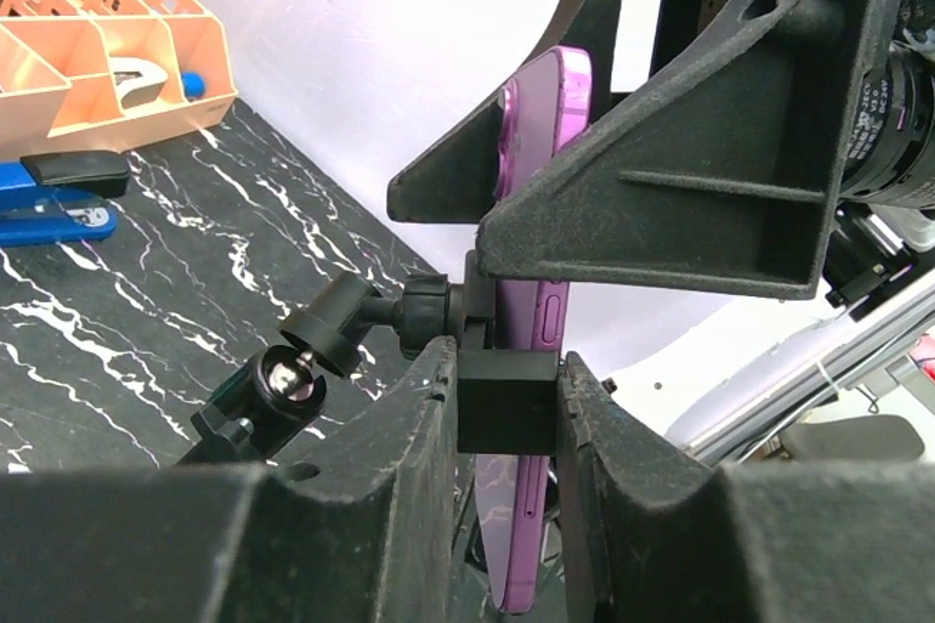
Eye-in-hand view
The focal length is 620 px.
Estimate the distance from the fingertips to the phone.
55 millimetres
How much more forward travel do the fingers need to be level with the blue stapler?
202 millimetres
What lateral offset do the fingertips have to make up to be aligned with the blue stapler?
left 312 millimetres
